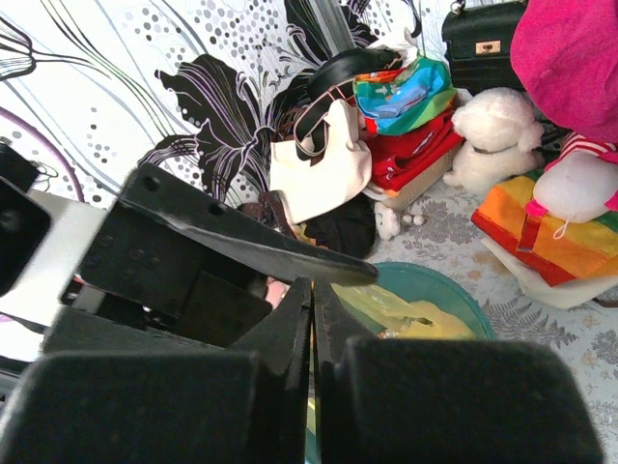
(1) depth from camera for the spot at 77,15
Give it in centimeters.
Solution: About 60 centimeters
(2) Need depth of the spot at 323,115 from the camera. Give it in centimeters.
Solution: About 81 centimeters
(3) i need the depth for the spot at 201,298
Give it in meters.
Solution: About 0.16 meters
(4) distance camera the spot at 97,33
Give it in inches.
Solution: About 25 inches
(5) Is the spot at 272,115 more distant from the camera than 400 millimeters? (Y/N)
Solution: Y
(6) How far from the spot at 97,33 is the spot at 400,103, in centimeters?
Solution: About 57 centimeters
